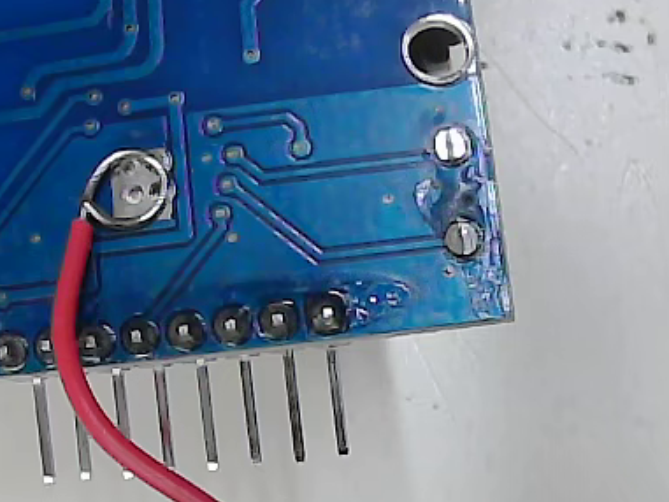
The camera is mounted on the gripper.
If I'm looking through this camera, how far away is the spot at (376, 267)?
13.3cm
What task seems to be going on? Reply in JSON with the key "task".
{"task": "placing the looped end of a wire over a pad on a circuit board"}
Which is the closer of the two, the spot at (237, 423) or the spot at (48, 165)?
the spot at (48, 165)
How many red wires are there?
There is one red wire.
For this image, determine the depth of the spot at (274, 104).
13.7cm
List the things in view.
Blue circuit board, metal header pins, red wire with a metal loop, pale surface
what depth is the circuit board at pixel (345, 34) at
13.8cm
